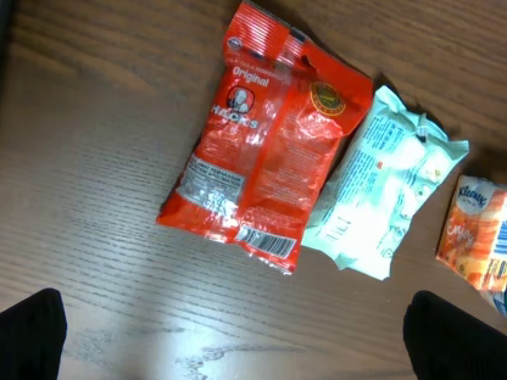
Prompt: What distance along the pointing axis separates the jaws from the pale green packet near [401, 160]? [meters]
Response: Approx. 0.188 meters.

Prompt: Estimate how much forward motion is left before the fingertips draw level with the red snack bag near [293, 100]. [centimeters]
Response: Approx. 18.3 centimeters.

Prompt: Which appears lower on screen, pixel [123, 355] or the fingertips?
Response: Pixel [123, 355].

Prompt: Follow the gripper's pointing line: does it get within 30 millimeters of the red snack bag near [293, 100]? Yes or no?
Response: No.

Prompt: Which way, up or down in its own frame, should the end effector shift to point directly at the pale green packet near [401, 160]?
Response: Down.

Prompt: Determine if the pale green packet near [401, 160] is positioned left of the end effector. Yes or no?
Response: No.

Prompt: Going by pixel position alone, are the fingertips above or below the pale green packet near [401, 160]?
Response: Below.

